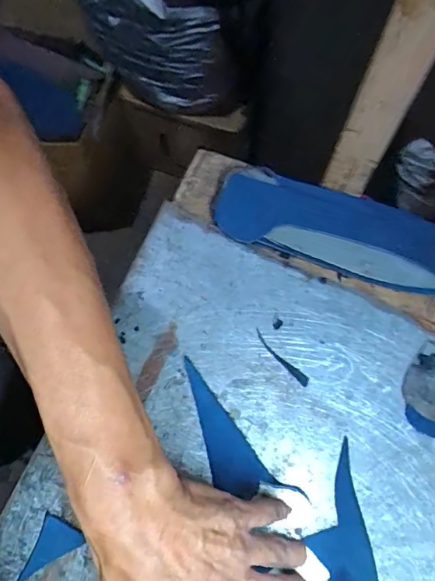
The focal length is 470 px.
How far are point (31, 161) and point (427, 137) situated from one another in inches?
44.87

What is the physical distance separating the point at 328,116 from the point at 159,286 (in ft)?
2.62

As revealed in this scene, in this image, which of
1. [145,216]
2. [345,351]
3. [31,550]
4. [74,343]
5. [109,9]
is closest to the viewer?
[74,343]

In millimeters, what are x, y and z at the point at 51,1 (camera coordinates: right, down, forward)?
(-442, -770, 1324)

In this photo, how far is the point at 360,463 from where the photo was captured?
14.52 inches

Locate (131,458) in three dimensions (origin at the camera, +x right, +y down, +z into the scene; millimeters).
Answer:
(-47, 91, 253)

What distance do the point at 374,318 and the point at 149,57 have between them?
0.98 meters

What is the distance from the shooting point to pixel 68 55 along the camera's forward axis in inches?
54.09

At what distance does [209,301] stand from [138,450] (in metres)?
0.18

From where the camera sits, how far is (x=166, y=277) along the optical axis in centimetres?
41.6

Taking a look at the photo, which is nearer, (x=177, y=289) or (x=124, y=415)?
(x=124, y=415)

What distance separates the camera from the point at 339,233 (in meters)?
0.44

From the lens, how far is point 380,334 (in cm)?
40.6

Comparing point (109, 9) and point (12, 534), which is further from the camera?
point (109, 9)

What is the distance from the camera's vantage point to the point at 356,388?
39.1cm

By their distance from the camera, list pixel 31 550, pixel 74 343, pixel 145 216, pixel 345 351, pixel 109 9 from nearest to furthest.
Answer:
pixel 74 343 < pixel 31 550 < pixel 345 351 < pixel 109 9 < pixel 145 216

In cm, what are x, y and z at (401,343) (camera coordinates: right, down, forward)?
(16.0, 4.6, 40.4)

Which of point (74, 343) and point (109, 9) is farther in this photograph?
point (109, 9)

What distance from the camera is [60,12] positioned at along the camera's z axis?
133.2cm

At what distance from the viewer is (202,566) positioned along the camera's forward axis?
0.872 feet

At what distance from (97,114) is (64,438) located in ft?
4.40

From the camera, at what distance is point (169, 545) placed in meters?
0.26

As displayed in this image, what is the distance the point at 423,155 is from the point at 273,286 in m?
0.98
